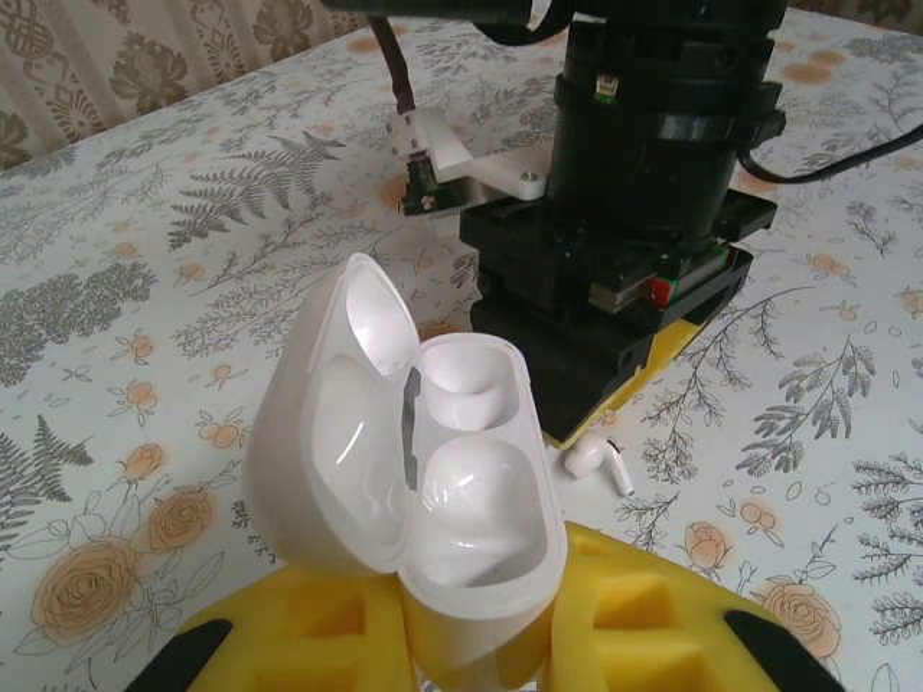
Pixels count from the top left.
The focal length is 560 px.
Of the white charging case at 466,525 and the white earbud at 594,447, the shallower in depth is the white charging case.
